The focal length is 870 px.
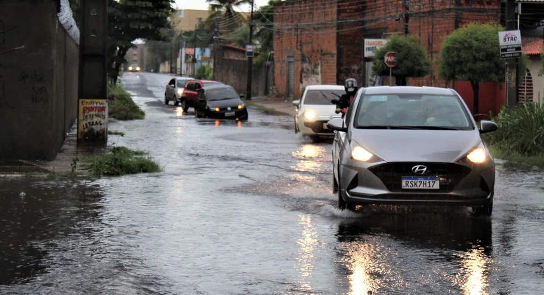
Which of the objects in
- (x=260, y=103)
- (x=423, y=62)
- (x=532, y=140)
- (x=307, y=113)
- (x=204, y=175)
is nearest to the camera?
(x=204, y=175)

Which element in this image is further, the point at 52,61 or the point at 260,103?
the point at 260,103

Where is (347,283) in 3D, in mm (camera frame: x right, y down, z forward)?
(596, 1074, 6903)

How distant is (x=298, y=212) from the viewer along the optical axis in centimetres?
1071

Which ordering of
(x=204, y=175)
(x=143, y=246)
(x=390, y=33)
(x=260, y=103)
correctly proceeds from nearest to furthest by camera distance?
(x=143, y=246), (x=204, y=175), (x=390, y=33), (x=260, y=103)

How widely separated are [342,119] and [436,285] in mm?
5210

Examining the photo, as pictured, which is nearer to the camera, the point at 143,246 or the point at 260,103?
the point at 143,246

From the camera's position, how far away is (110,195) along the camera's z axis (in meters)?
12.0

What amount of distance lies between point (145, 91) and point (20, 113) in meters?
57.9

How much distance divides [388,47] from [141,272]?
3035 centimetres

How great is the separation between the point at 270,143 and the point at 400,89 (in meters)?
10.9

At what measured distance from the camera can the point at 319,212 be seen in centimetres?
1064

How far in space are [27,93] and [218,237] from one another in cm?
820

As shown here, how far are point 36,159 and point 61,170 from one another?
1.39 m

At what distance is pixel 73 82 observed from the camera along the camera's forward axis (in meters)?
27.5

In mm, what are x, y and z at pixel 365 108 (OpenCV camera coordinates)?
(1208, -503, 11303)

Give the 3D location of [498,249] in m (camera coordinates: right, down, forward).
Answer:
(2.20, 0.98, 8.44)

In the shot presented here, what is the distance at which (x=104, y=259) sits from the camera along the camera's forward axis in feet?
25.3

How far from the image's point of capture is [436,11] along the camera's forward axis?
40.2 m

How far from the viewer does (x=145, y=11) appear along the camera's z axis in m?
58.4

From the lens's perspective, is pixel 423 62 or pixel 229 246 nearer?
pixel 229 246

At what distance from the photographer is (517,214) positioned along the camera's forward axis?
422 inches

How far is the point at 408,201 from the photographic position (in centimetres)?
971
